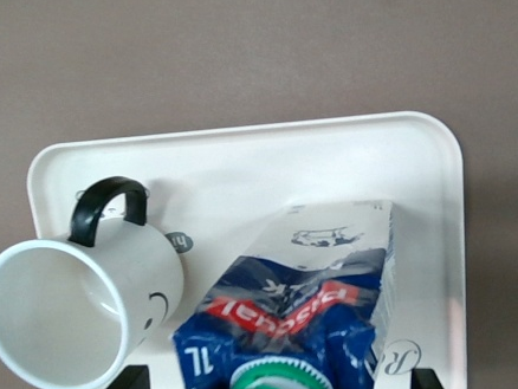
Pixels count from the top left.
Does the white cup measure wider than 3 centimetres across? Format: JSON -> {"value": true}
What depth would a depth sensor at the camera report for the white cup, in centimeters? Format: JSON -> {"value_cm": 31.9}
